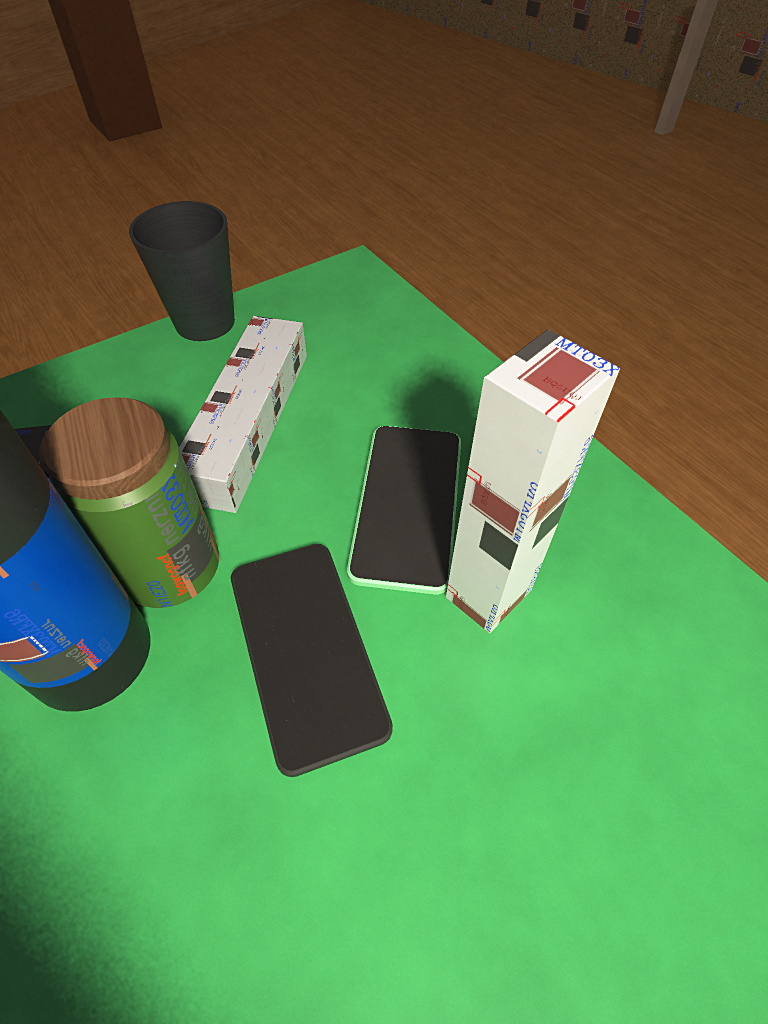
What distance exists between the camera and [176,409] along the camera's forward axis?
0.524 m

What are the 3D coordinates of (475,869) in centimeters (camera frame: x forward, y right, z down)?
(32.3, 4.8, 18.7)

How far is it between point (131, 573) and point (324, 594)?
12.0cm

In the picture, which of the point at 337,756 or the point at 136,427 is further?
the point at 337,756

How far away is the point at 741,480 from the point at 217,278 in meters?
1.586

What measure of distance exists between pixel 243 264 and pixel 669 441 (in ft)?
5.201

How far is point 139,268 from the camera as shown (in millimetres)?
2243

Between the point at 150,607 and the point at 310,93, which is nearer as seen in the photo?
the point at 150,607

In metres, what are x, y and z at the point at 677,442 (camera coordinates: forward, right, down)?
(1.743, 0.830, -0.196)

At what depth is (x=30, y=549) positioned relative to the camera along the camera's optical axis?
0.876 ft

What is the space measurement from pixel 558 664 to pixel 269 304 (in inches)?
17.15

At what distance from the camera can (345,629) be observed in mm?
395

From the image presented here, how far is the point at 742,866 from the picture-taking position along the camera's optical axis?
32.4 centimetres

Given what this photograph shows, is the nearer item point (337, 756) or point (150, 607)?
point (337, 756)

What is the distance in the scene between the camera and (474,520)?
333 mm

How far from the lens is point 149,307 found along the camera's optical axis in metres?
2.106

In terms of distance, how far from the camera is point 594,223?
2.434 metres
